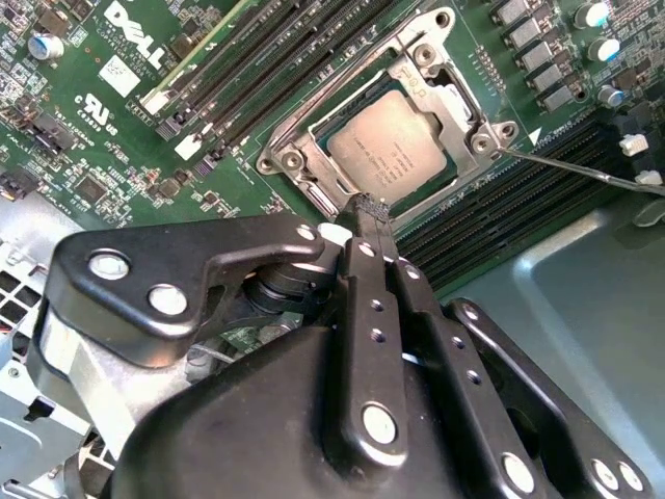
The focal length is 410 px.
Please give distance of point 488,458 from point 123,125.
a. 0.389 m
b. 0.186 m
b.
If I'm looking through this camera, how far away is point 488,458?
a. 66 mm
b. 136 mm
a.
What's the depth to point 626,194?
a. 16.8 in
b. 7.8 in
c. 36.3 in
b.
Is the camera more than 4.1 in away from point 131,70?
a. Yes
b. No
a.
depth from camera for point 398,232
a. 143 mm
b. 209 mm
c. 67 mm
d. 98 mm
b.
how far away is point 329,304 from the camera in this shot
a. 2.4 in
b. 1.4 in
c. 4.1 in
c.
